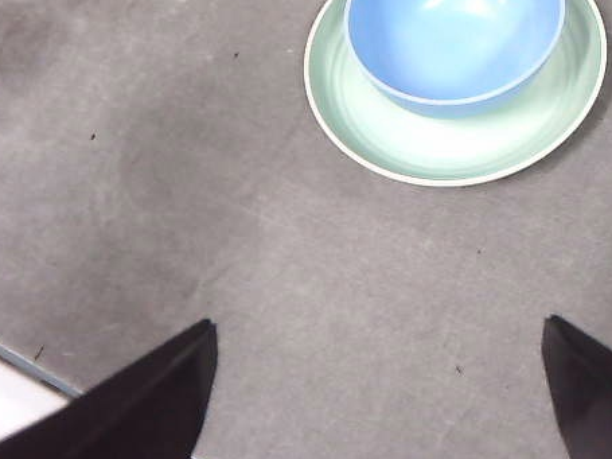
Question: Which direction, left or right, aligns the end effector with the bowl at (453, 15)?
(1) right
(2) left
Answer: (1)

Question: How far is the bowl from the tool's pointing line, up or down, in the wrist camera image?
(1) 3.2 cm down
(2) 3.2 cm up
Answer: (2)

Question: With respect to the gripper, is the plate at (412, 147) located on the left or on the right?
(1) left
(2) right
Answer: (2)

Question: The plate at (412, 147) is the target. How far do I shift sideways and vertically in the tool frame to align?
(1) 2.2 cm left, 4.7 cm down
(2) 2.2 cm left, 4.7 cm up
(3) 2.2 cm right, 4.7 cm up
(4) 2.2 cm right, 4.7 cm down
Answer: (4)

